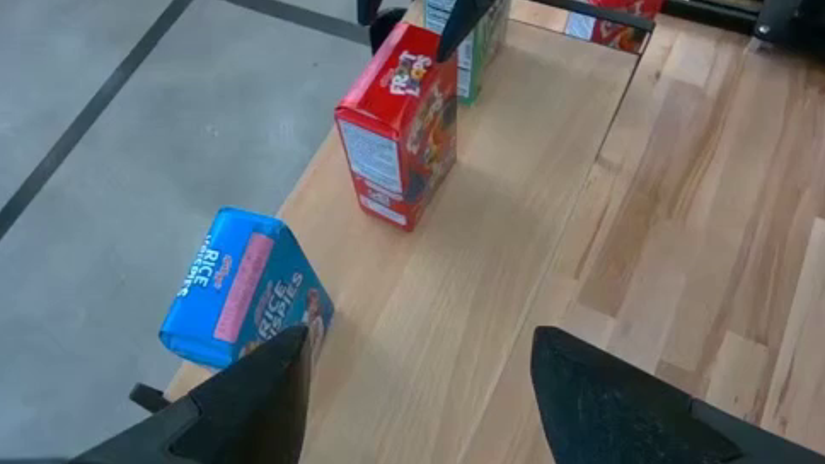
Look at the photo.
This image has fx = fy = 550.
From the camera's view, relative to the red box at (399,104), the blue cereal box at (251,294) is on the left.
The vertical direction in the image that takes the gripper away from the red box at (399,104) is down.
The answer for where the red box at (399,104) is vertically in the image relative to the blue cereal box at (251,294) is up.
